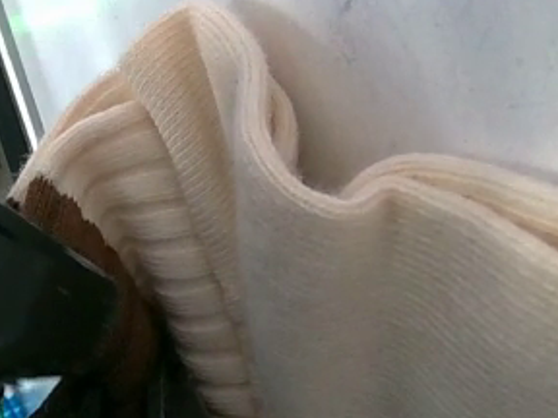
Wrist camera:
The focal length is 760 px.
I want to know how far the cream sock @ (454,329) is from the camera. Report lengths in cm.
8.3
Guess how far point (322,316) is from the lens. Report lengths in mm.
100
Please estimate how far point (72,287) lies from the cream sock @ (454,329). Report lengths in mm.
50
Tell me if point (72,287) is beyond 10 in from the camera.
Nope.
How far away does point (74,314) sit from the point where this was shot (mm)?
102
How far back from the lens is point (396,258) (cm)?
8.8
